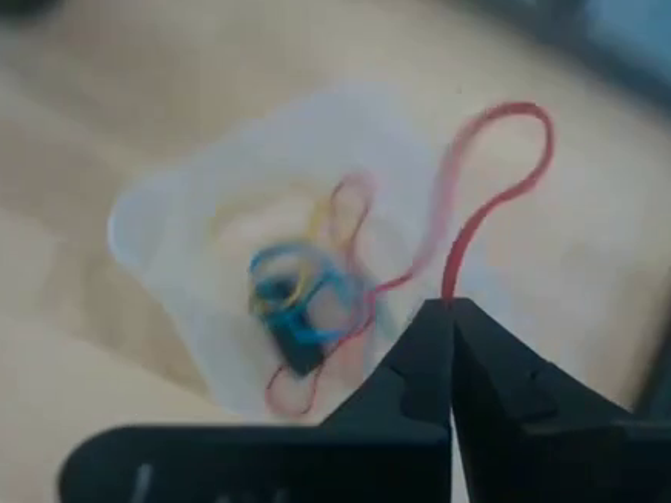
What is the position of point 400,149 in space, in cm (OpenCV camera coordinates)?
(4.1, -6.4, 31.2)

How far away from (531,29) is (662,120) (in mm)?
111

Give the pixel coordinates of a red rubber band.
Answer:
[547, 145]

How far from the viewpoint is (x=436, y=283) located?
1.010 ft

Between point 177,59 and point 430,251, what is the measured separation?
0.628ft

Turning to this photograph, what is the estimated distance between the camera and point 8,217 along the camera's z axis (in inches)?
11.75

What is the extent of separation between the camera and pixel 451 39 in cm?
31.8

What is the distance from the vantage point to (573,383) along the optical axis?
6.4 cm

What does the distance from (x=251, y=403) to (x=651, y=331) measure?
26.1 cm

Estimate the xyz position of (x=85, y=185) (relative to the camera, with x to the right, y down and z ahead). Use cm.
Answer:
(-14.3, -3.8, 30.1)

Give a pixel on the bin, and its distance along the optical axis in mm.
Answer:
[188,234], 303 mm

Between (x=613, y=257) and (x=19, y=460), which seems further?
(x=613, y=257)

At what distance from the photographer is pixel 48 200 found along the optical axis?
30.0 cm

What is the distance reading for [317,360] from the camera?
0.935 ft

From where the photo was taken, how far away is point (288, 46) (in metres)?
0.312

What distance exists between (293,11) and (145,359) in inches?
8.93

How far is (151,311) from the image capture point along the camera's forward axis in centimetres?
29.9
